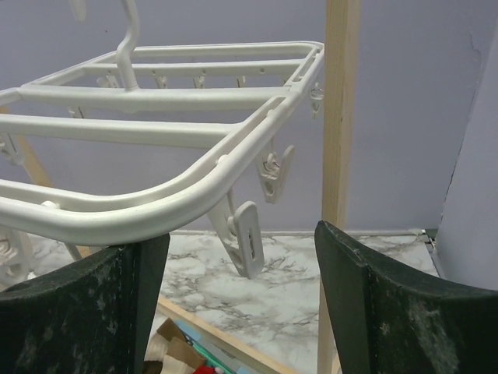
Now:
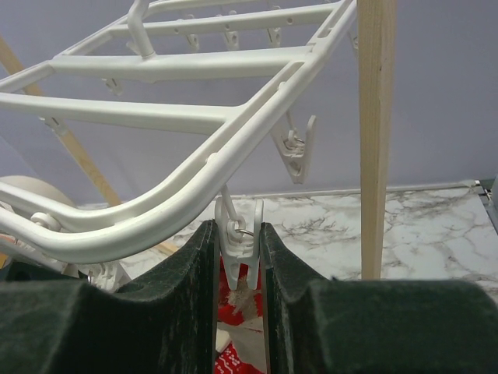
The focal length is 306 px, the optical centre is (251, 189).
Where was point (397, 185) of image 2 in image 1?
[354, 229]
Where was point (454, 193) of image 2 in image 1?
[404, 240]
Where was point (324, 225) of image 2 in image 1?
[284, 265]
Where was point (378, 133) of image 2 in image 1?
[338, 174]
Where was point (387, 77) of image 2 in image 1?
[347, 127]
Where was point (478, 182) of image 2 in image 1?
[424, 231]
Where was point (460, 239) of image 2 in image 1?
hidden
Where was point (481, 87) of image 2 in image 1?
[424, 147]
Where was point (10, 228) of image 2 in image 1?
moved
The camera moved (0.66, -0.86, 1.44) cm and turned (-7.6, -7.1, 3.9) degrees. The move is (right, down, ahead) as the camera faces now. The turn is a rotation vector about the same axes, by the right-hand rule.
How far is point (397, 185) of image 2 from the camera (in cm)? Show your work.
In image 1: (354, 229)
Lens distortion: small
Corrected for the turn = (354, 229) rotated by (7.6, 7.1, -3.9) degrees = (399, 180)
Disparity in y = 180 − 185 = -5 px, too small to triangulate
Depth ≈ 70.2 cm
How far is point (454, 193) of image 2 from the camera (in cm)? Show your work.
In image 1: (404, 240)
Lens distortion: small
Corrected for the turn = (404, 240) rotated by (7.6, 7.1, -3.9) degrees = (455, 189)
Disparity in y = 189 − 193 = -4 px, too small to triangulate
Depth ≈ 64.3 cm
